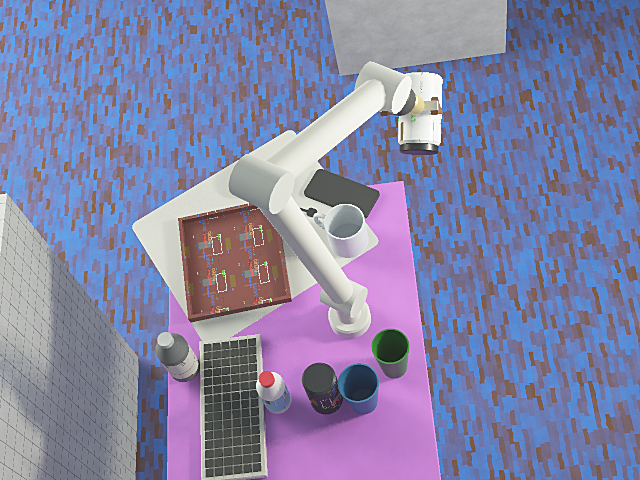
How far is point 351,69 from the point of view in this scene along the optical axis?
11.121 feet

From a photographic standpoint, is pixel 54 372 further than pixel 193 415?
Yes

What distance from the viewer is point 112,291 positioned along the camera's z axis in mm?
3139

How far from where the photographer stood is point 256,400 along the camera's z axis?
199.7 cm

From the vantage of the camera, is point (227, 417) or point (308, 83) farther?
point (308, 83)

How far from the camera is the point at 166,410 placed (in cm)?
291.8

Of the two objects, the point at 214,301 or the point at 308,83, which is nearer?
the point at 214,301

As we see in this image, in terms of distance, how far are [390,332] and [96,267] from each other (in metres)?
1.52

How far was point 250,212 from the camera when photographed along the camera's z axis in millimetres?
2229

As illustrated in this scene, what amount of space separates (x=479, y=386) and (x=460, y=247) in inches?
17.79

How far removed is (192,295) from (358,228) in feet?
1.28

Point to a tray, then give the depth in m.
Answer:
(232, 262), 2.174 m

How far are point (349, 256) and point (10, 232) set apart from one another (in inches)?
29.29

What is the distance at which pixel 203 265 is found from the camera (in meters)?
2.18

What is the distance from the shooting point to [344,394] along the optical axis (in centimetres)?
192.2

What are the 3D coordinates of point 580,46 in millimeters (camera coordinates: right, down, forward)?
(877, -652, 3337)

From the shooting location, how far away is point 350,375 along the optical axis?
6.344ft

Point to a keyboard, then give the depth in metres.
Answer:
(232, 409), 1.998 metres

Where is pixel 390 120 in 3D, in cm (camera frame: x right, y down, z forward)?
(23.5, -39.8, 330.2)
